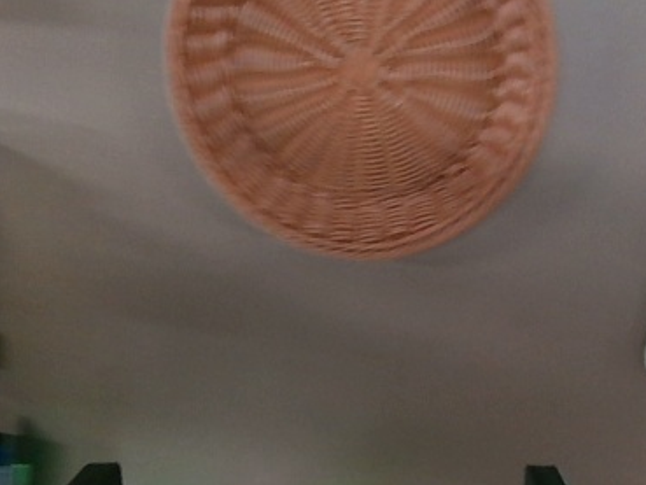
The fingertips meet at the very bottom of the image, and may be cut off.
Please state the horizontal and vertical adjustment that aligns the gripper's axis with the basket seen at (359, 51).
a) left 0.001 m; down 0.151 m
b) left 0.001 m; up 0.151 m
b
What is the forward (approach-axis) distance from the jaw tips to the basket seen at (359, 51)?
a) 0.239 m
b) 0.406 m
b
